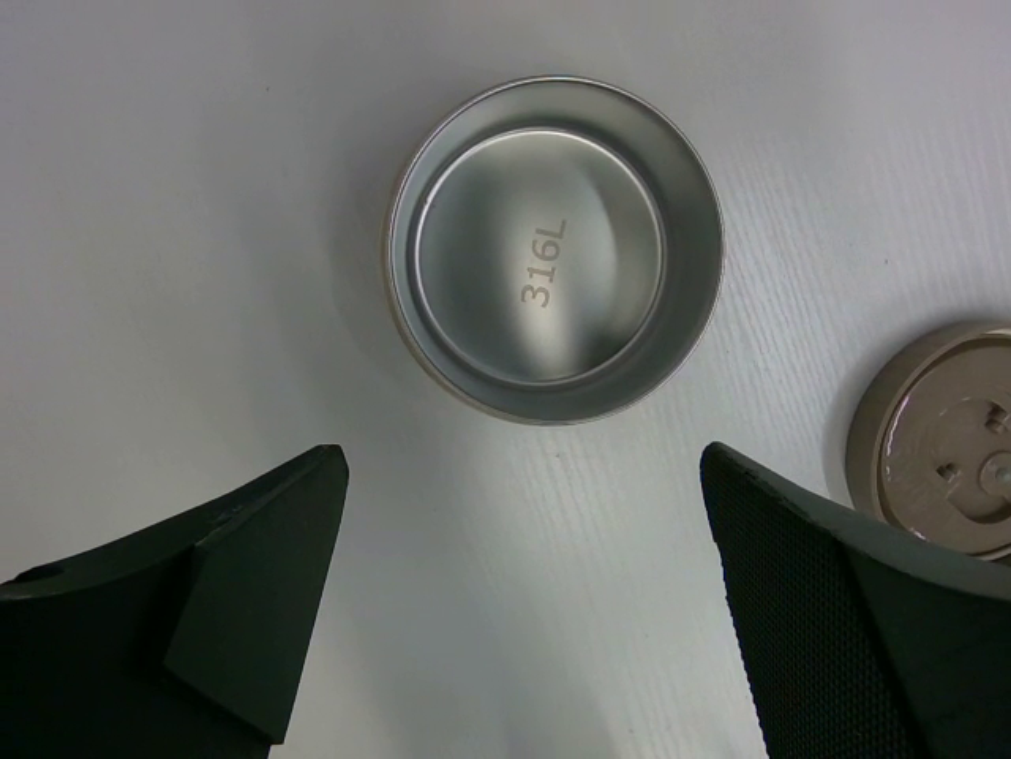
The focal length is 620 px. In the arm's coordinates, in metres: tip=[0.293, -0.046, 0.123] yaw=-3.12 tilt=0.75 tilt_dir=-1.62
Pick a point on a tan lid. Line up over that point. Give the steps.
Tan lid: at (948, 459)
Spot straight below the gripper: (507, 413)
Offset right in the image: about 0.195 m
Offset up in the image: about -0.032 m
Image right, in the arm's axes = (cos(yaw), sin(yaw)) = (cos(-3.12), sin(-3.12)) = (-1.000, -0.022)
Image up, in the arm's axes = (-sin(yaw), cos(yaw)) = (0.022, -1.000)
Move = offset right * image right + offset up * image up = 0.195 * (-1.000, -0.022) + (-0.032) * (0.022, -1.000) = (-0.196, 0.028) m
New position = tip + move = (0.293, -0.046) + (-0.196, 0.028) = (0.097, -0.018) m
Length of the move = sqrt((-0.196)^2 + 0.028^2) = 0.198 m
Lined up before moving (within 0.02 m)? 0.198 >= 0.02, so no
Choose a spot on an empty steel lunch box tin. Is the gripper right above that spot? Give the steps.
Empty steel lunch box tin: at (553, 253)
Spot straight below the gripper: (507, 413)
Offset right in the image: about 0.020 m
Offset up in the image: about 0.057 m
Image right, in the arm's axes = (cos(yaw), sin(yaw)) = (cos(-3.12), sin(-3.12)) = (-1.000, -0.022)
Image up, in the arm's axes = (-sin(yaw), cos(yaw)) = (0.022, -1.000)
Move = offset right * image right + offset up * image up = 0.020 * (-1.000, -0.022) + 0.057 * (0.022, -1.000) = (-0.019, -0.057) m
New position = tip + move = (0.293, -0.046) + (-0.019, -0.057) = (0.274, -0.103) m
Length of the move = sqrt((-0.019)^2 + (-0.057)^2) = 0.060 m
Lined up (within 0.02 m)? 0.060 >= 0.02, so no
